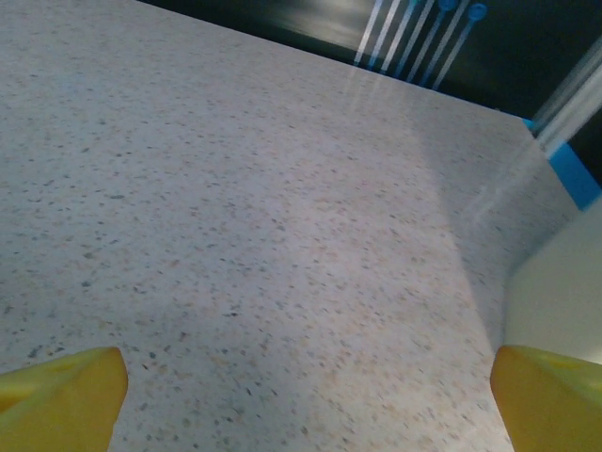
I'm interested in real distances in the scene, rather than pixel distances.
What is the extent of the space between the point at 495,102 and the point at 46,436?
570 millimetres

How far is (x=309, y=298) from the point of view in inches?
8.30

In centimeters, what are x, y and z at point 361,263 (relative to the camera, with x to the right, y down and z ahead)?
(3.8, 2.2, 23.9)

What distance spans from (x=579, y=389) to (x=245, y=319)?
14.9 centimetres

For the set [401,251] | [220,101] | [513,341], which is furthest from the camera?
[220,101]

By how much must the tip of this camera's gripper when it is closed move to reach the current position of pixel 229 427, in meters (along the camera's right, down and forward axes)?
(-0.032, 0.051, 0.064)

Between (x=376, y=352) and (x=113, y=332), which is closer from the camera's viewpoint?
(x=113, y=332)

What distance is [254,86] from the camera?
1.135 ft

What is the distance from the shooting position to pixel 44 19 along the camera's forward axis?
0.32m

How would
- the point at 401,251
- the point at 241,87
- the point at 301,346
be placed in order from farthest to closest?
the point at 241,87 > the point at 401,251 > the point at 301,346

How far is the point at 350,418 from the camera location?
174mm

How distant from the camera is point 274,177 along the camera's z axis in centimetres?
27.0

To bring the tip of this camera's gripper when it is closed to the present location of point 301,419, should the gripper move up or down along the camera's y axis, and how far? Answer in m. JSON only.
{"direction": "down", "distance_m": 0.052}

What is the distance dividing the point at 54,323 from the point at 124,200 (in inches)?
3.22

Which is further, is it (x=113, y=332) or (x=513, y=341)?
(x=513, y=341)

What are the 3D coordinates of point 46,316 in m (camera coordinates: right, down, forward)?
(-0.116, 0.040, 0.165)

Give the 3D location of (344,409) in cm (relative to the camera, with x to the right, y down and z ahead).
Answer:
(2.0, 8.6, 17.5)

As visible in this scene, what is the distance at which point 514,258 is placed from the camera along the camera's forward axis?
0.29 meters

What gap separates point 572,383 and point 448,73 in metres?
0.48

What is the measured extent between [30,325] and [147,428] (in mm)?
70

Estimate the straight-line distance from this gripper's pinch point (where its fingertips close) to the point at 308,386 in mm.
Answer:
94

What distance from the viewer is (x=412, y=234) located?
10.70 inches

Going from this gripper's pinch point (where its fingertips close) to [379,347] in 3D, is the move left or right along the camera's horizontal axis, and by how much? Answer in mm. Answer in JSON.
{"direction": "right", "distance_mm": 41}

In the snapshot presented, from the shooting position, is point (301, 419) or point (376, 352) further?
point (376, 352)

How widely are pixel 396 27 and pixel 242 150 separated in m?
0.28

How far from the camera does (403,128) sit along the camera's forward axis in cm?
37.3

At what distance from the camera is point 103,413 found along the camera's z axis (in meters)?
0.09
